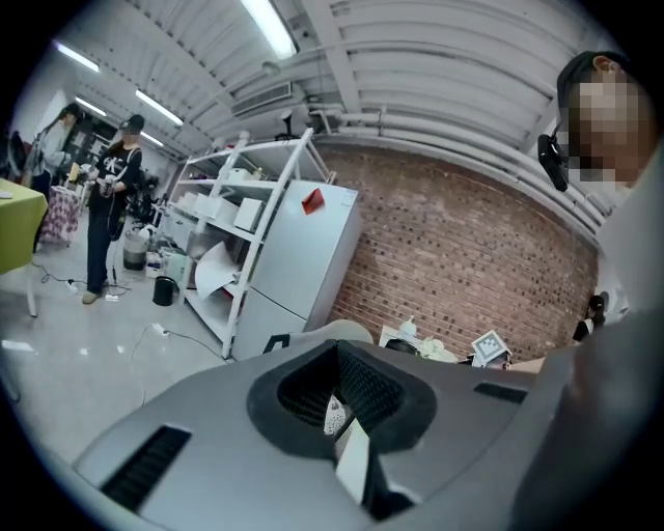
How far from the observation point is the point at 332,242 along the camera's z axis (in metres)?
0.92

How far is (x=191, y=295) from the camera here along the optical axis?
54.04 inches

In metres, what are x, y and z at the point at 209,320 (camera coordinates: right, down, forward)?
(-1.133, 0.520, 1.147)

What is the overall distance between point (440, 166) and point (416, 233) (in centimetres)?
86.8

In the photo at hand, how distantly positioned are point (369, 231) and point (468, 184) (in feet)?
3.96

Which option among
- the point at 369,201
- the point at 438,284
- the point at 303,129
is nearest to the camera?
the point at 438,284

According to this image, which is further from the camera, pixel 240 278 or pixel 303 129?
pixel 303 129

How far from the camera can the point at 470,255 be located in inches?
46.27

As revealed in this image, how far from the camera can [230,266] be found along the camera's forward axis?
135.9cm

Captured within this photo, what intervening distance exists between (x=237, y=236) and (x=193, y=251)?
28.98 inches

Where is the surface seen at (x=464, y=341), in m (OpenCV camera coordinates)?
(1.163, 0.704, 1.084)

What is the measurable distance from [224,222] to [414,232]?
1.83 meters

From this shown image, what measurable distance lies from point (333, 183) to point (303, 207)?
912 millimetres

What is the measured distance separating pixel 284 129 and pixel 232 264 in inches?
77.37

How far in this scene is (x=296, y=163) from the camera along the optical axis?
108.0cm

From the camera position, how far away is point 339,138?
1692 mm

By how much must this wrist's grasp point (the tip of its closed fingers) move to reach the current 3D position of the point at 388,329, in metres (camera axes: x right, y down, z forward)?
(0.440, 0.495, 1.102)

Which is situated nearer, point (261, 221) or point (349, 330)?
point (349, 330)

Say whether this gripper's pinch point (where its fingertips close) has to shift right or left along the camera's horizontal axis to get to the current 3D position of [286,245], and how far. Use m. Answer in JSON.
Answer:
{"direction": "left", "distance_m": 0.324}

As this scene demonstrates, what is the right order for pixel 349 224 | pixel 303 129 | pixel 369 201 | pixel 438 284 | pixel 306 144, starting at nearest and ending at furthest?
pixel 349 224 < pixel 306 144 < pixel 438 284 < pixel 369 201 < pixel 303 129

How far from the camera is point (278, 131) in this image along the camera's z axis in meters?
1.82

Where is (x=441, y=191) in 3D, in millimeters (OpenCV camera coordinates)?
(1078, -731, 1324)

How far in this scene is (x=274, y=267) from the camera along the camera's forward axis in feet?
3.34

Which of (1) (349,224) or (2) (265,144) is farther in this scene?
(2) (265,144)

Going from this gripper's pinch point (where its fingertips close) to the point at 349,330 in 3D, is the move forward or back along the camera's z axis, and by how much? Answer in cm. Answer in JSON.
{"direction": "forward", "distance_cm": 71.0}

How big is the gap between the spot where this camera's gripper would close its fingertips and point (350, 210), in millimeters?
895

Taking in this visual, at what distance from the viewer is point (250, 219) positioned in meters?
1.15
